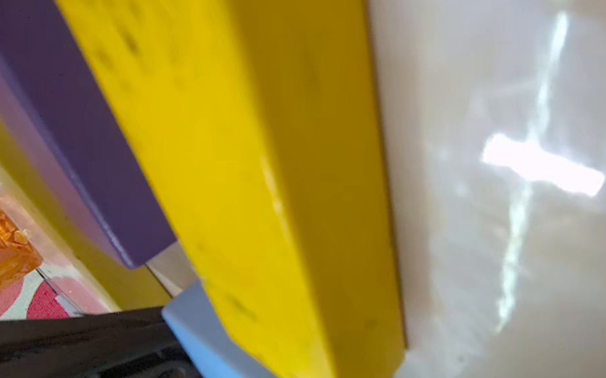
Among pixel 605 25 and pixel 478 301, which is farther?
pixel 478 301

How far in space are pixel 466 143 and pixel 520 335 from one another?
2.5cm

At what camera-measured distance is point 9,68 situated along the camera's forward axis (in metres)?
0.085

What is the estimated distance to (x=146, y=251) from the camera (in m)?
0.108

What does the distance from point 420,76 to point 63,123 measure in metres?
0.071

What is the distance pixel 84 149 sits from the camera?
0.094m

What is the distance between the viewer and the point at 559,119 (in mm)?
34

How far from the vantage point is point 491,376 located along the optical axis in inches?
2.27

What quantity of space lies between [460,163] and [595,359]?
26mm

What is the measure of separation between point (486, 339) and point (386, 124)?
30 mm

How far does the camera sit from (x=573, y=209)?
0.121 ft

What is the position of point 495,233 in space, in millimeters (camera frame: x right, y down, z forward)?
(21, 4, 45)

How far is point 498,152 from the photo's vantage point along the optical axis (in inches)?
1.58

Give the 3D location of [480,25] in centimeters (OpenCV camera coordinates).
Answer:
(1.5, -1.3, 3.6)

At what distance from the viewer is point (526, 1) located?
33 mm

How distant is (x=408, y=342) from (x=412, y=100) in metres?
0.041

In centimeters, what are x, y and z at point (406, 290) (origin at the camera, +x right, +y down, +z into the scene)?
(1.5, 1.4, 6.2)

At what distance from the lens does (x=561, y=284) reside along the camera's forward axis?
0.042 meters

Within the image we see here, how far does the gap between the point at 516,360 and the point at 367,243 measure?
0.082ft
